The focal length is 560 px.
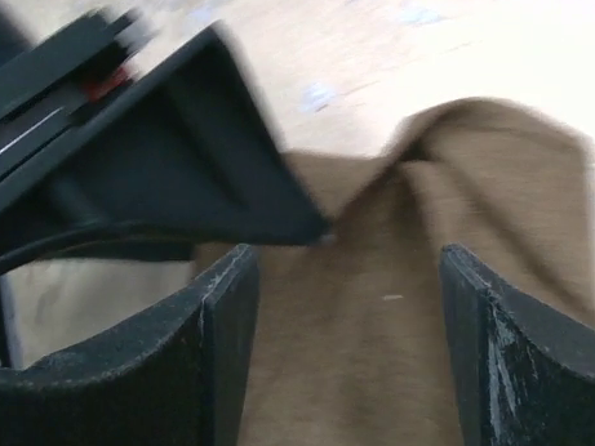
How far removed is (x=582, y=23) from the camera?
246 mm

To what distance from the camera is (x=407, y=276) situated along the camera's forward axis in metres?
0.22

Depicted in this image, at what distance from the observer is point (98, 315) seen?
26.9cm

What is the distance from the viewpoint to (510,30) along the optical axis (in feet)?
0.85

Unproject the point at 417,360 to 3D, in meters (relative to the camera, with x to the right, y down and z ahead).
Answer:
(0.045, 0.051, 0.207)

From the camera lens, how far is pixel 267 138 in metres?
0.18

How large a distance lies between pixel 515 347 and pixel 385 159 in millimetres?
160

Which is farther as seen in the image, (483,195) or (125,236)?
(483,195)

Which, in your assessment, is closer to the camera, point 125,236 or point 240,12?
point 125,236

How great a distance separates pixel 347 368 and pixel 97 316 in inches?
4.84

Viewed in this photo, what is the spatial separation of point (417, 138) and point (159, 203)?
116 mm

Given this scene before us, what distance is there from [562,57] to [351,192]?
11.7cm

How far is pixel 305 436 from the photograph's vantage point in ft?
0.69

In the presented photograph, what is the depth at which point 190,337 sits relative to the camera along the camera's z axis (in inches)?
3.53

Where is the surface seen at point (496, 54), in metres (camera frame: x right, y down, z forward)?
(0.095, -0.080, 0.255)

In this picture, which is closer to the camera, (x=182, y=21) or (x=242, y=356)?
(x=242, y=356)

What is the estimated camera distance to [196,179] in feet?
0.54

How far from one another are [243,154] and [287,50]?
149mm

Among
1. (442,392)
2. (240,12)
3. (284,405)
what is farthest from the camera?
(240,12)

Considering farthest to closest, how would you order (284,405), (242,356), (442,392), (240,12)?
(240,12), (284,405), (442,392), (242,356)

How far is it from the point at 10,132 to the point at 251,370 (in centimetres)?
13.1

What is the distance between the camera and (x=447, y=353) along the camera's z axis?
0.20 metres

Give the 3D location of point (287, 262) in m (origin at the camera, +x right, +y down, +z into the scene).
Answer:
(-0.004, 0.016, 0.235)
